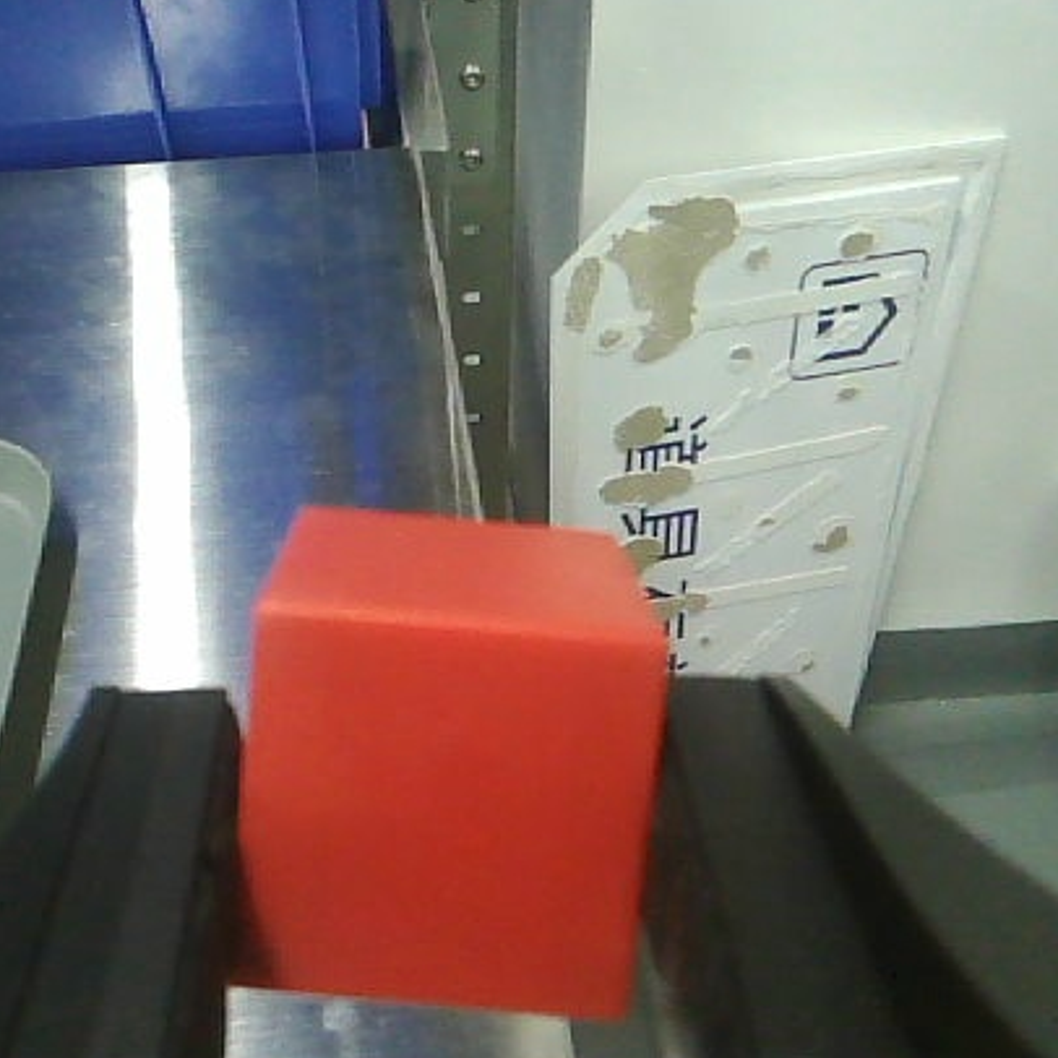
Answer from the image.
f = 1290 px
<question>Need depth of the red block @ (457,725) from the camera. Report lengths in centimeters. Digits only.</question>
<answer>9.8</answer>
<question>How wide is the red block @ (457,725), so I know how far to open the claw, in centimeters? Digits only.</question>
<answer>3.1</answer>
